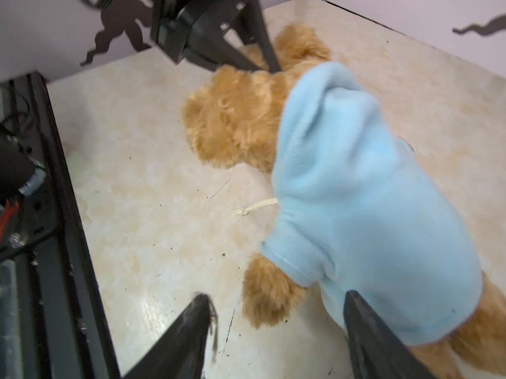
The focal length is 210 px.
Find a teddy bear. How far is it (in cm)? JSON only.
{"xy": [232, 113], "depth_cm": 15.5}
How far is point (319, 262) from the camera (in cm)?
13.1
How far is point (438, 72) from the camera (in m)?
0.421
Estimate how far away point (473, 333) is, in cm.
12.9
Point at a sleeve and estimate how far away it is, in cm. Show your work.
Pixel: (287, 248)
Edge pixels: (271, 233), (323, 277)
Span in pixels = √((323 − 271)² + (277 − 233)²) = 68 px
Physical span ≈ 4.1 cm
Depth = focal length × physical span ÷ span in pixels = 210 × 4.1 ÷ 68 = 12.7 cm
